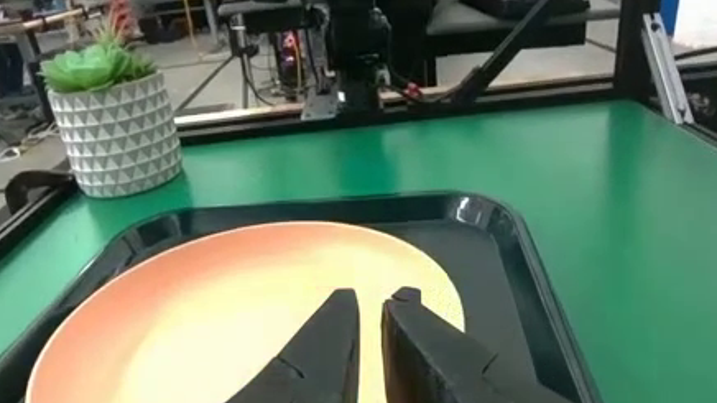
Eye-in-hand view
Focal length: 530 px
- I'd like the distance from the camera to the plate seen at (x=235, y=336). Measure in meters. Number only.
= 0.383
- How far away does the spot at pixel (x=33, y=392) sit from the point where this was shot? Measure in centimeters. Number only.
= 28.9
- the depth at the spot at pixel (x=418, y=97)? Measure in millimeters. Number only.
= 897
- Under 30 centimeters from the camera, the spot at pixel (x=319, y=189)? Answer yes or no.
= No
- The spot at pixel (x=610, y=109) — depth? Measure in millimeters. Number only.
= 837
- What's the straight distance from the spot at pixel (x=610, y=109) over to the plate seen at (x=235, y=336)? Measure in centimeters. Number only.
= 69.7
